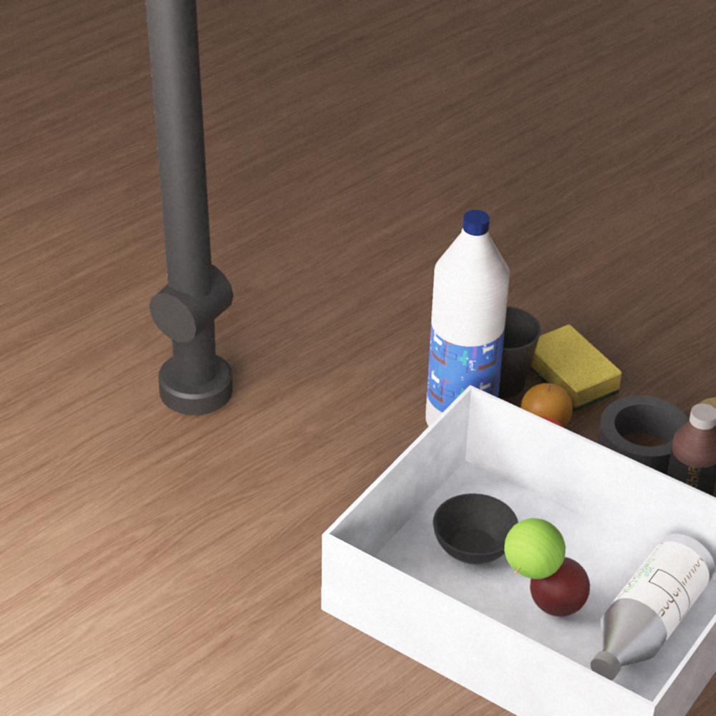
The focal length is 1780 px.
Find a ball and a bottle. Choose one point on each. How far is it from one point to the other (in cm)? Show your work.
Ball: at (562, 589), depth: about 194.9 cm
Bottle: at (696, 450), depth: about 204.5 cm
Difference in the image plane: about 22.0 cm
Depth difference = 204.5 - 194.9 = 9.6 cm
Distance = sqrt(difference in the image plane^2 + depth difference^2) = sqrt(22.0^2 + 9.6^2) = 24.0 cm
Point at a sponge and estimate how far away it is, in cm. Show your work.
Position in the image: (575, 367)
Edges: (540, 337), (605, 398)
Apparent size = sqrt((605 - 540)^2 + (398 - 337)^2) = 89 px
Actual size: about 11.8 cm
Distance = focal length * actual size / apparent size = 1780 * 11.8 / 89 = 236.0 cm
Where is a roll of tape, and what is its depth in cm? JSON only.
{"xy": [641, 421], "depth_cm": 221.6}
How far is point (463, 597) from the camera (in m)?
2.011
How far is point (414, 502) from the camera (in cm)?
209.6
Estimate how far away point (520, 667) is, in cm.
184.2
